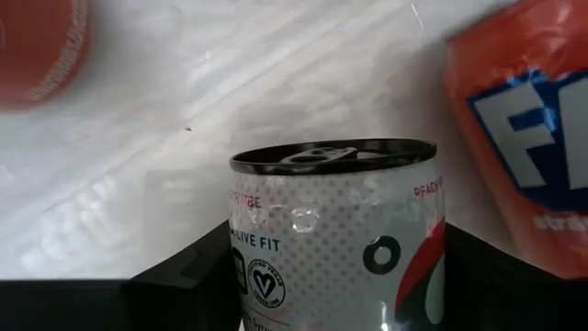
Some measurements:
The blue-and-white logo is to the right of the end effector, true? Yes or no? yes
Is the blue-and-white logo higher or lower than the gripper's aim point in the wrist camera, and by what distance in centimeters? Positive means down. -3.6
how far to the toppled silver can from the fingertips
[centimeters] 5.2
